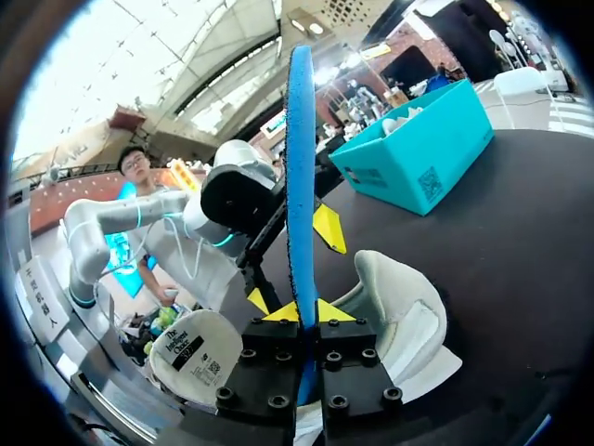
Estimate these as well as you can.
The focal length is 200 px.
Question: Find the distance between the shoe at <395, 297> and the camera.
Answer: The camera is 9.5 cm from the shoe at <395, 297>.

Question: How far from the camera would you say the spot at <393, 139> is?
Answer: 23.5 cm.

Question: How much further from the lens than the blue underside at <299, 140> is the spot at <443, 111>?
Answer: About 16.9 cm.

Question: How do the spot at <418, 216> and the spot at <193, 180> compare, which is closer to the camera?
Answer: Closer: the spot at <418, 216>

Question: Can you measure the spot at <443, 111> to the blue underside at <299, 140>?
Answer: 32.9 cm or so.

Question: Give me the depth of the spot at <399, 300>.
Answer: Approximately 9.4 cm.

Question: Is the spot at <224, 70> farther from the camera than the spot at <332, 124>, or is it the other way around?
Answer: Probably the spot at <332, 124>.

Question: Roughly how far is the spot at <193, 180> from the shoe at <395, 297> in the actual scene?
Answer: About 547.8 cm apart.

